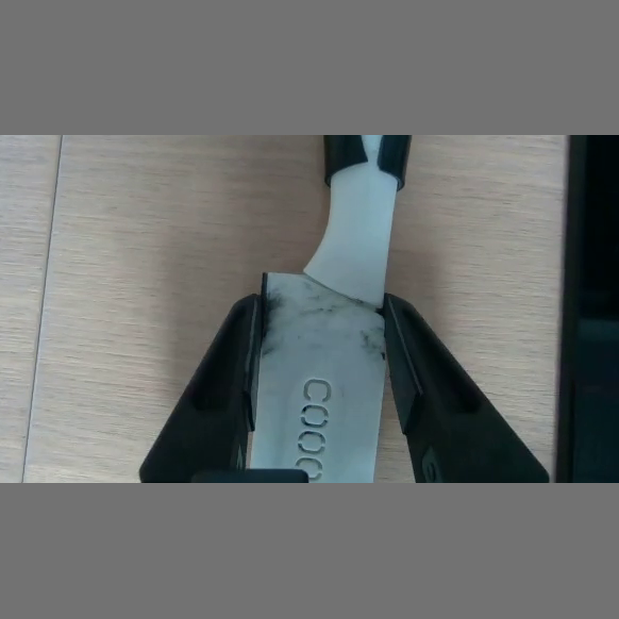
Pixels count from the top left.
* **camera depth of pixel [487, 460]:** 7 cm
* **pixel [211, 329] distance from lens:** 14 cm
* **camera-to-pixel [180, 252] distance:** 14 cm
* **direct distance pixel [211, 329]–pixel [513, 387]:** 12 cm
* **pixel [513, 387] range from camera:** 14 cm
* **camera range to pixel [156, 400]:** 14 cm
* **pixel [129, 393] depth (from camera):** 14 cm
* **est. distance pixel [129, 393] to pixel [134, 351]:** 2 cm
